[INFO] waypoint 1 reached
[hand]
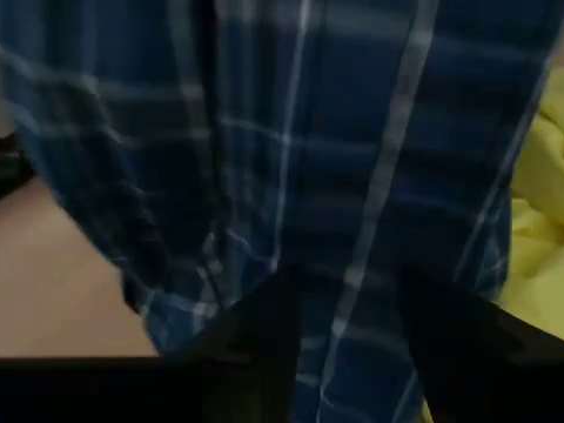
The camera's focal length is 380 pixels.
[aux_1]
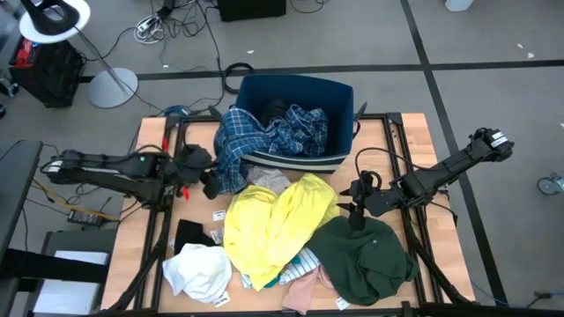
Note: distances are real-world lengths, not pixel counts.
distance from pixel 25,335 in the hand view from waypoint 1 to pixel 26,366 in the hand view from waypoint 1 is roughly thirty centimetres
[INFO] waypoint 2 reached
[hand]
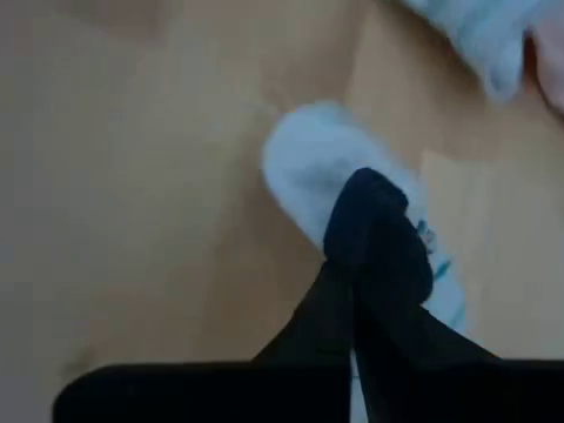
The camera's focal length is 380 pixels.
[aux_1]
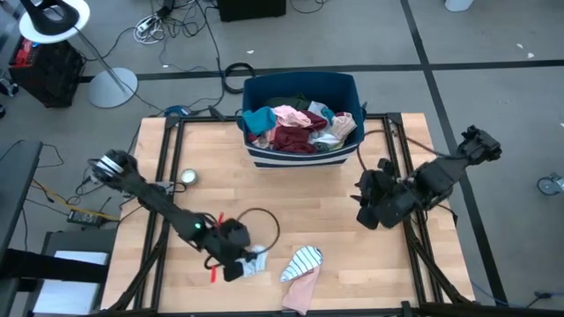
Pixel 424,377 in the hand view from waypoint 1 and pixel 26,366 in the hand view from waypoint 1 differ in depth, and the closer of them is pixel 26,366 in the hand view from waypoint 1.
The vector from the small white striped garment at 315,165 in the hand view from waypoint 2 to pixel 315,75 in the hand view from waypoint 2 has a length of six centimetres.
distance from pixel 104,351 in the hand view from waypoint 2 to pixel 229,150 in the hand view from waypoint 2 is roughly nine centimetres
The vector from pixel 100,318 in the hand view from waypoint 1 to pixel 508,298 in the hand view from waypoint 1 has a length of twenty-eight centimetres.
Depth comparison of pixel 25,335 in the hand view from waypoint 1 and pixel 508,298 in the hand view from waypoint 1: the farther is pixel 25,335 in the hand view from waypoint 1.
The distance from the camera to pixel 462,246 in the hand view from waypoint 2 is eighteen centimetres.
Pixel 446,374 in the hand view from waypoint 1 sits seven centimetres from the camera.
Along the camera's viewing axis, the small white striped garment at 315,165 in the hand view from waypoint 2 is fifteen centimetres out.
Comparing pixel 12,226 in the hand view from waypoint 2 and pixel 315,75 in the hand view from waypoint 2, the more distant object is pixel 315,75 in the hand view from waypoint 2.
